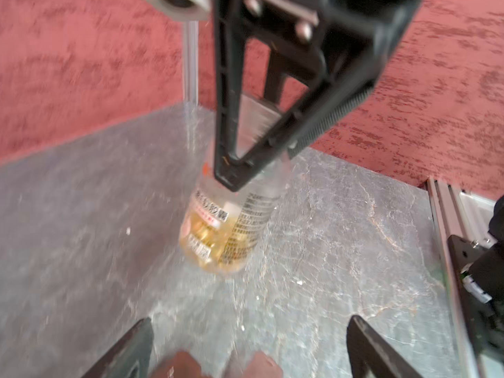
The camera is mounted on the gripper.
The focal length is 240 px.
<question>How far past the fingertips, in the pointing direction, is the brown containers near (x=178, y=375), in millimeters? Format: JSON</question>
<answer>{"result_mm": 54}</answer>
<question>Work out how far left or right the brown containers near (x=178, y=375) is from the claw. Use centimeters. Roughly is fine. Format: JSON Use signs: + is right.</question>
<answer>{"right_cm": -6}</answer>
